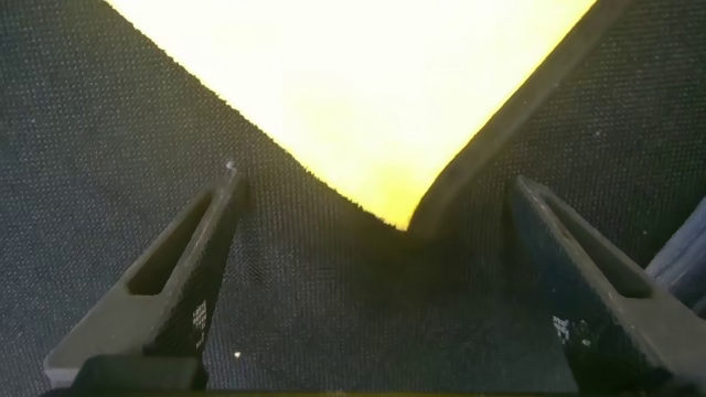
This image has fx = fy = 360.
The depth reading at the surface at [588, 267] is 8.4 cm.
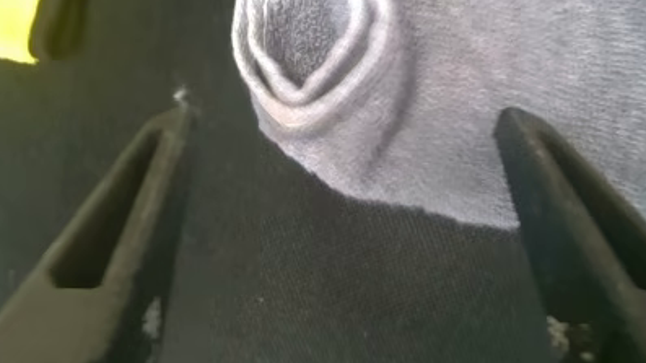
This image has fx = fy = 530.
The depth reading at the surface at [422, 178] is 13.7 cm.
